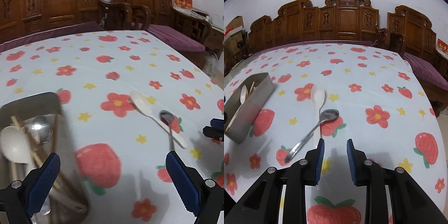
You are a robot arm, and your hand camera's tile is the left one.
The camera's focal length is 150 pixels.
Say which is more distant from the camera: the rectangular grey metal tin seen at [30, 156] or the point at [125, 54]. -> Checking the rectangular grey metal tin seen at [30, 156] against the point at [125, 54], the farther from the camera turns out to be the point at [125, 54].
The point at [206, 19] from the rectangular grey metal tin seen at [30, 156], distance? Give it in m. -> From the point at [206, 19] to the rectangular grey metal tin seen at [30, 156] it is 1.985 m.
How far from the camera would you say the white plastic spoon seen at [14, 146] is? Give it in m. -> The distance from the camera to the white plastic spoon seen at [14, 146] comes out to 0.185 m.
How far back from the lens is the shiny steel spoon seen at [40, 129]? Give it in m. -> Judging by eye, the shiny steel spoon seen at [40, 129] is 0.222 m from the camera.
